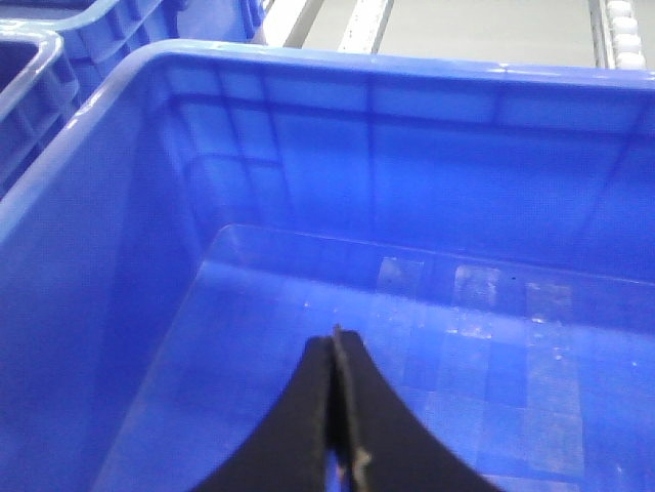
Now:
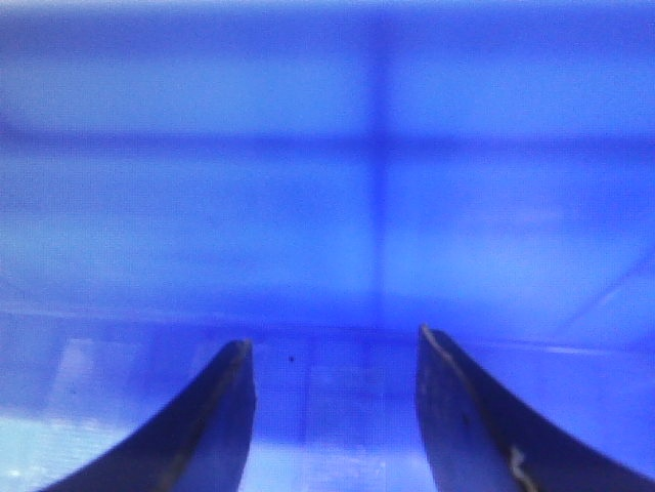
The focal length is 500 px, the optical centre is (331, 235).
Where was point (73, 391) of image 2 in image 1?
[390, 281]
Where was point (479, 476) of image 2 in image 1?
on the gripper
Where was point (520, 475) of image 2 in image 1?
on the gripper
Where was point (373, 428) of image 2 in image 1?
[565, 313]
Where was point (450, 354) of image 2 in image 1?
on the gripper
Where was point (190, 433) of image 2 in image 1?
on the gripper
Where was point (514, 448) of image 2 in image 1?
on the gripper
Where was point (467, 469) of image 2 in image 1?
on the gripper
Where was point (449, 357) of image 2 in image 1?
on the gripper
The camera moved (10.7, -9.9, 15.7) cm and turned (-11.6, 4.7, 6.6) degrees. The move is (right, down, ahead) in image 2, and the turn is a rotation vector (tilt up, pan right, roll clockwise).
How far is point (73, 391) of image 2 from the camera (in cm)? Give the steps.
Match in image 1: (390, 281)
Lens distortion: small
With the camera's turn undone = (390, 281) rotated by (11.6, -4.7, -6.6) degrees = (348, 175)
Disparity in x = 348 − 73 = 275 px
Pixels from centre = 348 − 331 = 17 px
Depth = (focal length × move right − pixels from centre × move ahead) ÷ disparity = (500 × 10.7 − 17 × 15.7) ÷ 275 = (5350 − 266.9) ÷ 275 = 5083.1 ÷ 275 = 18.5 cm
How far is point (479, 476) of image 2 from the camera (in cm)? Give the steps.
Match in image 1: it moves with the camera, so can't triangulate
Depth by eye ≈ 9.2 cm
